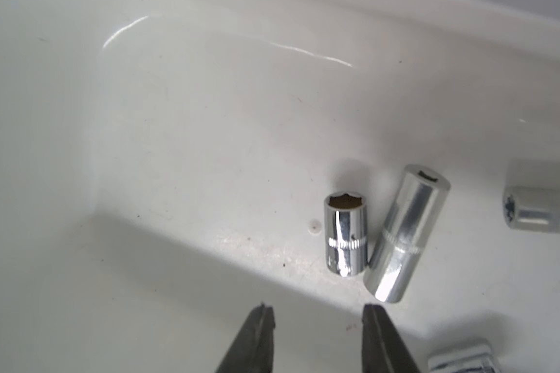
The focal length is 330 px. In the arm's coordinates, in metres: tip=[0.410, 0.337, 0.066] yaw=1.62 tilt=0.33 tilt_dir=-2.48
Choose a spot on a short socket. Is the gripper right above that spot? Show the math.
Short socket: at (345, 205)
Where the gripper would land: (339, 256)
Error right in the picture: about 0.002 m
Error up in the picture: about 0.021 m
Picture right, in the arm's axes = (cos(yaw), sin(yaw)) = (cos(1.62), sin(1.62)) = (-0.049, 0.999)
Picture up, in the arm's axes = (-sin(yaw), cos(yaw)) = (-0.999, -0.049)
Move = error right * picture right + error up * picture up = 0.002 * (-0.049, 0.999) + 0.021 * (-0.999, -0.049) = (-0.021, 0.001) m
Goal = tip + move = (0.410, 0.337) + (-0.021, 0.001) = (0.389, 0.338) m
Distance to move = sqrt((-0.021)^2 + 0.001^2) = 0.021 m
Lined up (within 0.02 m)? 0.021 >= 0.02, so no
